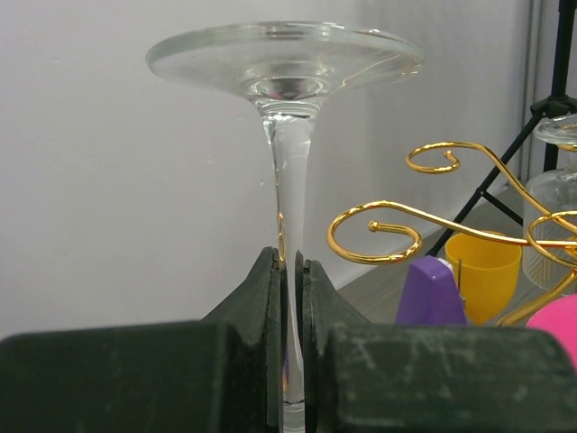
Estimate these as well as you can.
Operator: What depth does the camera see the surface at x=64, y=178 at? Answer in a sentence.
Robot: The surface at x=64, y=178 has a depth from the camera of 461 mm.
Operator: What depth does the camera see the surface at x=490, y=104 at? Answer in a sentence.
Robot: The surface at x=490, y=104 has a depth from the camera of 849 mm.
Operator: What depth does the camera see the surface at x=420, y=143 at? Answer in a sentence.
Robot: The surface at x=420, y=143 has a depth from the camera of 760 mm.
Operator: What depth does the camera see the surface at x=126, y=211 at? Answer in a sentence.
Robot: The surface at x=126, y=211 has a depth from the camera of 505 mm.
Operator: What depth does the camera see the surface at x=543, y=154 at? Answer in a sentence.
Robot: The surface at x=543, y=154 has a depth from the camera of 929 mm.
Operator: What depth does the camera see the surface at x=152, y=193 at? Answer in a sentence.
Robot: The surface at x=152, y=193 has a depth from the camera of 517 mm.
